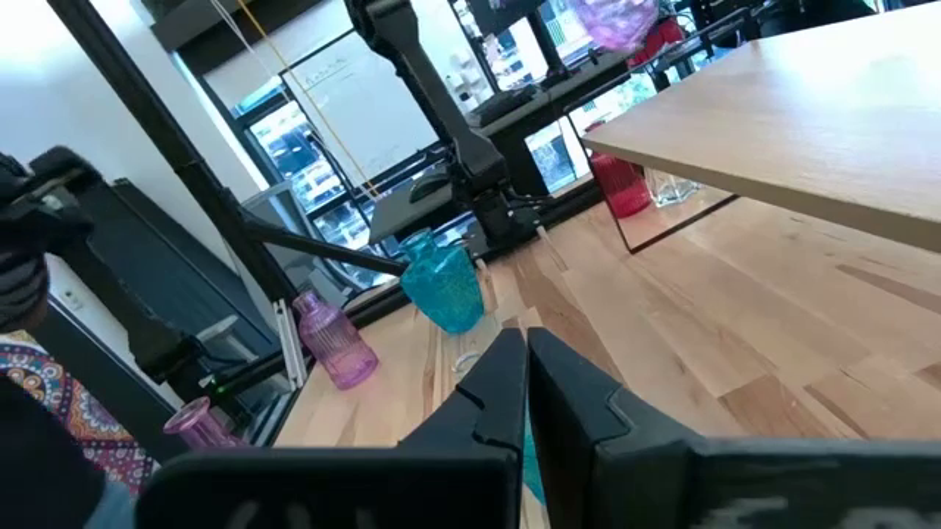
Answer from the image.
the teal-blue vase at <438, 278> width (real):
9 centimeters.
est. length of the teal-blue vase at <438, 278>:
13 centimeters.
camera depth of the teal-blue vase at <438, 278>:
56 centimeters.
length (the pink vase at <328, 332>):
14 centimeters.
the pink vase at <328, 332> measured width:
6 centimeters.
